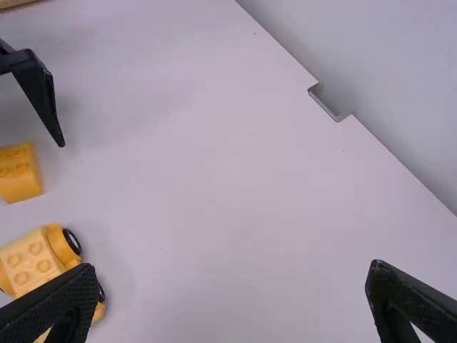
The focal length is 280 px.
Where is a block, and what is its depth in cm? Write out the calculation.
Location: (21, 184)
Endpoints: (12, 145), (23, 199)
Size in the image = √((23 - 12)² + (199 - 145)²) = 55 px
True size ≈ 5.6 cm
Distance from the camera = focal length · true size / size in the image = 280 · 5.6 / 55 = 28.5 cm
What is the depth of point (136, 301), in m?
0.25
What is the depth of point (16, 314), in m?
0.06
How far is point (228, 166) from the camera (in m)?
0.33
